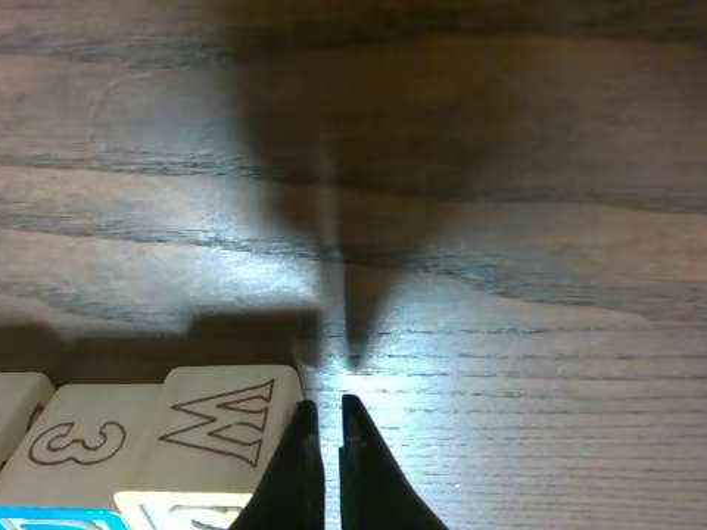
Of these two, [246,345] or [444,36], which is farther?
[246,345]

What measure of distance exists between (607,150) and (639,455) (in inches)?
3.07

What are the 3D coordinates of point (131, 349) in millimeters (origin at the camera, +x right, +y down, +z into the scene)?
(-49, 19, 102)

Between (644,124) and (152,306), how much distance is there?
91 millimetres

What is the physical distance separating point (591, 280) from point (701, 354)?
0.030 meters

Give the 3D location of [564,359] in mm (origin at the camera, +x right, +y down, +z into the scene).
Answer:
(42, 19, 99)

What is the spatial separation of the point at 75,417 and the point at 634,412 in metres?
0.120

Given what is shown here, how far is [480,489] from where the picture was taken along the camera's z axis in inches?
4.93

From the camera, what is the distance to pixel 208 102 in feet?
0.237

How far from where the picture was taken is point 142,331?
0.325 ft

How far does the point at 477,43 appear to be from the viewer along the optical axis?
2.65 inches

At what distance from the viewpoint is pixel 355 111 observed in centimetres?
7.3

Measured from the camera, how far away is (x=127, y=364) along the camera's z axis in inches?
4.12

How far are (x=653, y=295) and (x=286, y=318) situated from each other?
0.068m

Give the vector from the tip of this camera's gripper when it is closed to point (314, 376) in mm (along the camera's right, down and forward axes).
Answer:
(-1, -10, 10)

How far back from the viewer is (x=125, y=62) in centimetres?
6.9

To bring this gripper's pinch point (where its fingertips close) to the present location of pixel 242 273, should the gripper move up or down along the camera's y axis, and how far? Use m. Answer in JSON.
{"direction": "up", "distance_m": 0.033}

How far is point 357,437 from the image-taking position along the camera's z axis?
0.246ft

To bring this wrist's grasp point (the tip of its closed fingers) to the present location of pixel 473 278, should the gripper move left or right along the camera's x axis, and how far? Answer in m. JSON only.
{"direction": "right", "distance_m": 0.030}

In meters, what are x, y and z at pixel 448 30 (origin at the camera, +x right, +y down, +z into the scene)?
(0.013, -0.032, 0.066)

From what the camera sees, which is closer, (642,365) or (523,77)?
(523,77)

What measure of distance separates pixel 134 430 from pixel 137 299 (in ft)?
0.090

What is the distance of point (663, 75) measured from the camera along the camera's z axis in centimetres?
6.9

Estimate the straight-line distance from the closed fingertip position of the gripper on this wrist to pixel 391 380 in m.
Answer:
0.021
